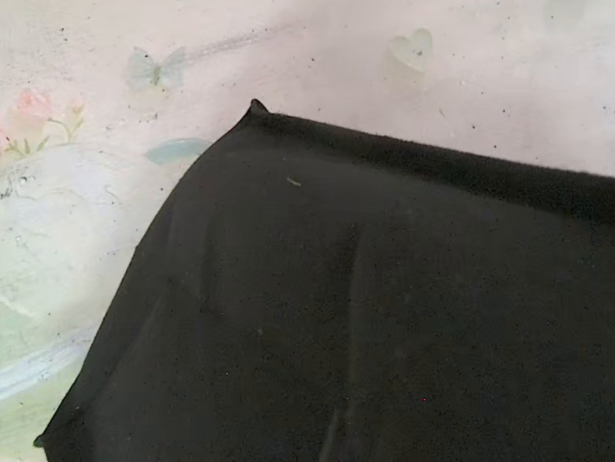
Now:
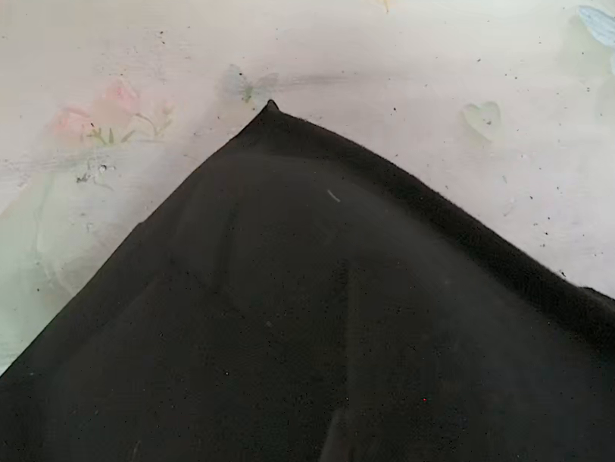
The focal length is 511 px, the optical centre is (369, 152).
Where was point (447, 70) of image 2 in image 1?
[369, 4]
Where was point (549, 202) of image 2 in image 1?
[496, 129]
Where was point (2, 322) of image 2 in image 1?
out of view
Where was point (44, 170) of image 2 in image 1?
out of view
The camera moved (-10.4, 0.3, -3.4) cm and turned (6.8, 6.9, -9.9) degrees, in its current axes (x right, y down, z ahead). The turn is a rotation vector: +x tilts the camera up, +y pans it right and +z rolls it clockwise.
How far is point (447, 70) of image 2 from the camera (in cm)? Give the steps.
Match in image 1: (369, 4)
Lens distortion: small, but non-square pixels can throw off triangulation
Estimated depth ≈ 45.3 cm
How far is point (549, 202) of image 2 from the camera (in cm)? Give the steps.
Match in image 1: (496, 129)
Lens distortion: small
Corrected for the turn = (496, 129) rotated by (-6.8, -6.9, 9.9) degrees = (430, 206)
Parallax in x = 430 - 549 = -119 px
Pixels from centre = 430 - 369 = 61 px
Depth = (focal length * move right - pixels from centre * move ahead) / parallax = (511 * (-10.4) - 61 * (-3.4)) / (-119) = (-5314.4 - (-207.4)) / (-119) = -5107 / (-119) = 42.9 cm
